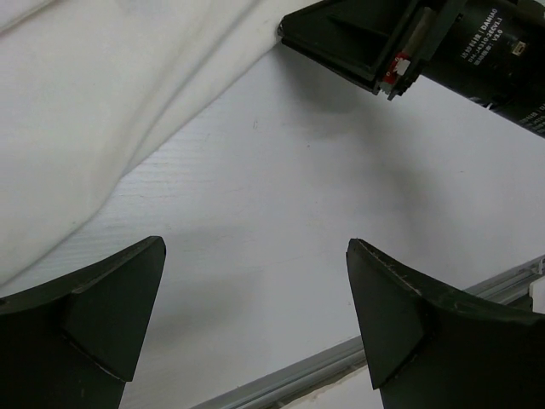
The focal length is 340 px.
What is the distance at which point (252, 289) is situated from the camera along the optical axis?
0.848 ft

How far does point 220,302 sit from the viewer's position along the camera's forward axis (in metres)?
0.244

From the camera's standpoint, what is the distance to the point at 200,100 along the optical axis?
223 mm

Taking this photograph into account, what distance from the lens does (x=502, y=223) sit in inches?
18.81

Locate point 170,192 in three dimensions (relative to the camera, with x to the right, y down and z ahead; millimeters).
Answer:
(-62, -10, 218)

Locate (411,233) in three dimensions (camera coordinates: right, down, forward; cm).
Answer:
(15.9, 2.7, 36.2)

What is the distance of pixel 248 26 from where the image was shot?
23.8 centimetres

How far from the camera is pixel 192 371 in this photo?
0.237 m

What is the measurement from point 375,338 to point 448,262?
0.354 meters

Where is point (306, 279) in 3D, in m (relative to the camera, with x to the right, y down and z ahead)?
(0.035, 0.062, 0.287)

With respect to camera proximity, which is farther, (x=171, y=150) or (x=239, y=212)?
(x=239, y=212)

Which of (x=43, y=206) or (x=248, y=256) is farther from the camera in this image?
(x=248, y=256)

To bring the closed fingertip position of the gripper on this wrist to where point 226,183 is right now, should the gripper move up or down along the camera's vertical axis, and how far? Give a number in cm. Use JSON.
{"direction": "up", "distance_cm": 3.4}

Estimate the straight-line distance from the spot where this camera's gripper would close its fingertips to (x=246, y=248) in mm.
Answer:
104

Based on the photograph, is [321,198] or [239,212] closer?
[239,212]

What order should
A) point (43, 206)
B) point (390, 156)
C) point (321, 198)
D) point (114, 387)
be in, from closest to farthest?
point (114, 387) < point (43, 206) < point (321, 198) < point (390, 156)

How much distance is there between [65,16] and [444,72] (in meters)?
0.232

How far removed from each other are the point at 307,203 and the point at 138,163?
0.138m

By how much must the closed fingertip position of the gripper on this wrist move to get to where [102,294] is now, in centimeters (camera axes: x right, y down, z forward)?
(-4.1, 0.8, -5.4)

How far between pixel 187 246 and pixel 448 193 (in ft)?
1.052

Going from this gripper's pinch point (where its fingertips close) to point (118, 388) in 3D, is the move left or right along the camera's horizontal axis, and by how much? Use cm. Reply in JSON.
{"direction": "left", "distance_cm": 4.2}

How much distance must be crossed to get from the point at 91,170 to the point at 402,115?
0.289 metres

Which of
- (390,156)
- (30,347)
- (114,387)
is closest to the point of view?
(30,347)

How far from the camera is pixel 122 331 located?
10.7 centimetres

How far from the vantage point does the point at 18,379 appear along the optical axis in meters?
0.066

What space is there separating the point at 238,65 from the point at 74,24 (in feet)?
0.332

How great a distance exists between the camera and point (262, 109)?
0.820 ft
